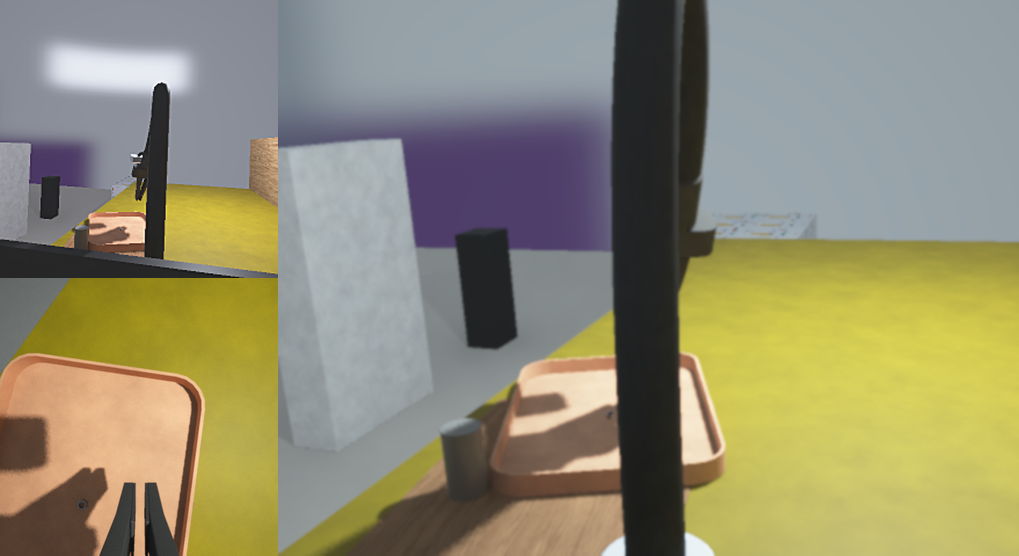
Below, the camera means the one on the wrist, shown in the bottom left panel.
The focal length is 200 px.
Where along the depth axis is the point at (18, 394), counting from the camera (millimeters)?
256 mm.
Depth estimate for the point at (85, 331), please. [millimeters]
268 mm.
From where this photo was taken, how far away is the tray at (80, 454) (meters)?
0.24 m.
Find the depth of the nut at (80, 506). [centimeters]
23 cm.
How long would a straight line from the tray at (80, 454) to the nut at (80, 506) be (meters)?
0.06 m.
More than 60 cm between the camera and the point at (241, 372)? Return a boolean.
False
